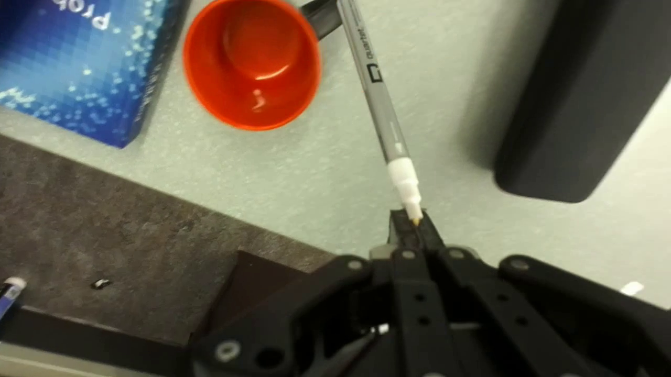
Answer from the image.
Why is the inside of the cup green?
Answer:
The inside of the cup is actually a bright orange-red, not green.
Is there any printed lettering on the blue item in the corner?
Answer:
Yes, there is.
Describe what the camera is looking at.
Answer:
The camera looks down past a black gripper at a pale tabletop, where a grey marker with a white tip lies near the jaws. Around it are an orange-red cup with a dark handle, a blue patterned book or box, and a long black object with rounded corners. A darker, brownish-grey surface shows past the table's edge, with part of another pen at the far left.
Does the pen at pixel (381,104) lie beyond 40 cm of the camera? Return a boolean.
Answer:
false
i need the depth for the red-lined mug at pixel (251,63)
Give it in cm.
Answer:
32.8 cm
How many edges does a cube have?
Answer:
A cube has twelve edges.
